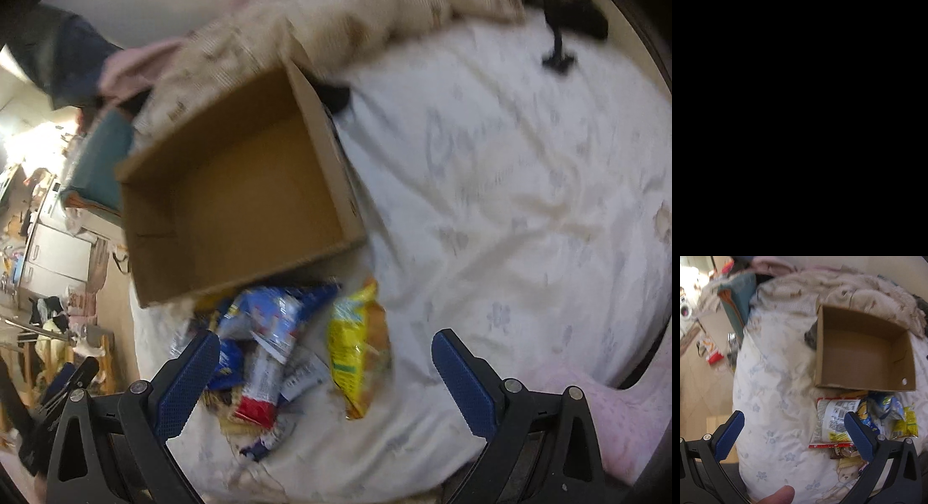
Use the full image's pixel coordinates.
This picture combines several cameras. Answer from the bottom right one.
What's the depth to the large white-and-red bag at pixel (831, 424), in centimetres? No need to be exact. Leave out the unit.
20
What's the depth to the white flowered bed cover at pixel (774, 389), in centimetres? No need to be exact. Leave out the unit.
28
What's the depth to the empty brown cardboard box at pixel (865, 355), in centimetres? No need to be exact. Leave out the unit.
32
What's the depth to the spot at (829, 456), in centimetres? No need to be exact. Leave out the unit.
21
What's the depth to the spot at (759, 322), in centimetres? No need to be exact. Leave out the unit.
44
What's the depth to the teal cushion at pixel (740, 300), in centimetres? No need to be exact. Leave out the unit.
35
